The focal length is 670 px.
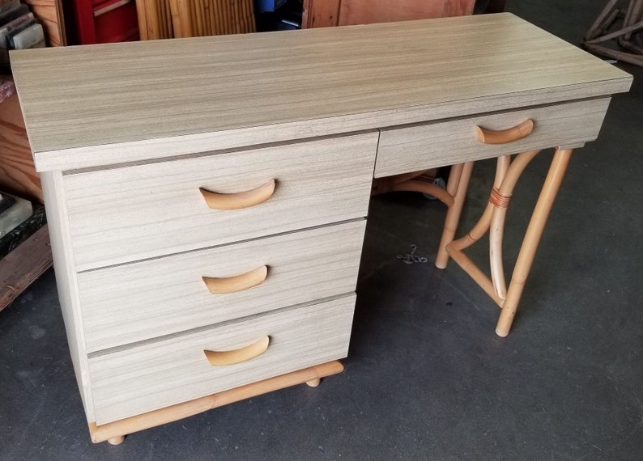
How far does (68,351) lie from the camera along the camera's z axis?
1579 mm

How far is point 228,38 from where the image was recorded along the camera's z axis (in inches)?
52.9

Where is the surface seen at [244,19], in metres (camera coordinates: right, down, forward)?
(-0.23, -0.64, 2.02)

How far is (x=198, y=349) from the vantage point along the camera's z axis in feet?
4.18

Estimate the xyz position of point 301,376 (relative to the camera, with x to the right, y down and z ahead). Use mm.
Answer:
(-44, 325, 1492)

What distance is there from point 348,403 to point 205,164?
2.41 ft

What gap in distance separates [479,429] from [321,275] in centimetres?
53

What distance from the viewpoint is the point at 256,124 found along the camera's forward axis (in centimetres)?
104

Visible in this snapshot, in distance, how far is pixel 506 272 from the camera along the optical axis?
78.1 inches

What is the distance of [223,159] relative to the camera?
1046 millimetres

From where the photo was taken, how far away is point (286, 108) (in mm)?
1091

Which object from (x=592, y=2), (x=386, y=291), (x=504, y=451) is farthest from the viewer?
(x=592, y=2)

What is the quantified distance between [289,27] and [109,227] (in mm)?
1287

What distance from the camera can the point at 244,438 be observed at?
1.42 m

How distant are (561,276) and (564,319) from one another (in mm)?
197

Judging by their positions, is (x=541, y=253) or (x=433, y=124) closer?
(x=433, y=124)

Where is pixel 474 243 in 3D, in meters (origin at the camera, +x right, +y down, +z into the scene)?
(0.46, 0.04, 2.01)

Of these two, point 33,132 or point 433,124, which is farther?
point 433,124

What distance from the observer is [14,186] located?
5.89 ft

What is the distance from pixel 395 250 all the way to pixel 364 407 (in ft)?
2.05

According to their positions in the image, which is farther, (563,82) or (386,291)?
(386,291)

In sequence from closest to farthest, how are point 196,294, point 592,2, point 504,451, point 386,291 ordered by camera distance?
point 196,294
point 504,451
point 386,291
point 592,2

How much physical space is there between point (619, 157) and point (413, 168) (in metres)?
1.79
